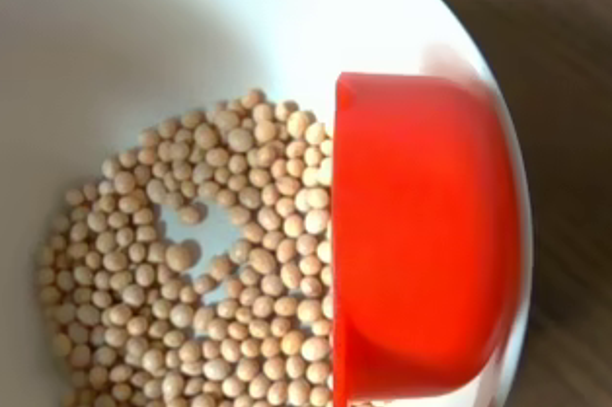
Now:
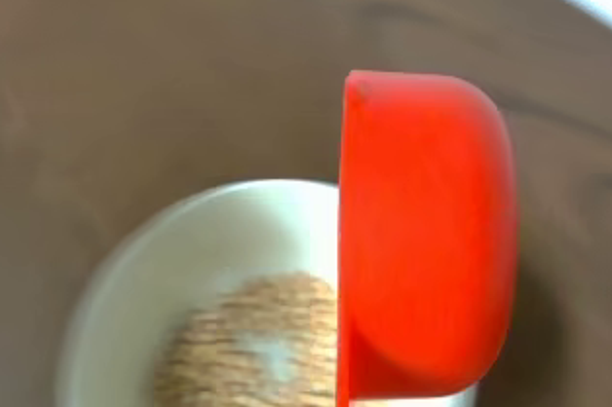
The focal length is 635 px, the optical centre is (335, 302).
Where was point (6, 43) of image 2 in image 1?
out of view
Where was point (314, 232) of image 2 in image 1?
[260, 13]
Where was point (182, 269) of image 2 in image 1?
[47, 111]
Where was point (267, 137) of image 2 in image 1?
out of view
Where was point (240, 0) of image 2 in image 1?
out of view
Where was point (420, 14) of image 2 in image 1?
out of view
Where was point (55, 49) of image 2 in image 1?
out of view
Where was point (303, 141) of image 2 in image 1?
out of view
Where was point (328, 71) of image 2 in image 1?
out of view
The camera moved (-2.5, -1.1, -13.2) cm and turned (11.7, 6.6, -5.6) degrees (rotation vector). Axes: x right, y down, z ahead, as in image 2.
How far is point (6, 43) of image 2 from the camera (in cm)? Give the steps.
Match in image 1: out of view, so can't triangulate
Depth by eye: about 49.2 cm
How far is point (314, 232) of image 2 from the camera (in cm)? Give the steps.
Match in image 1: (260, 13)
Lens distortion: small
With the camera's turn undone = (260, 13) rotated by (-11.7, -6.6, 5.6) degrees = (213, 146)
Parallax in x = 213 - 314 = -101 px
Pixels from centre = 213 - 335 = -122 px
Depth = (focal length * move right - pixels from centre * move ahead) / parallax = (635 * (-2.5) - (-122) * (-13.2)) / (-101) = (-1587.5 - 1610.4) / (-101) = -3197.9 / (-101) = 31.7 cm
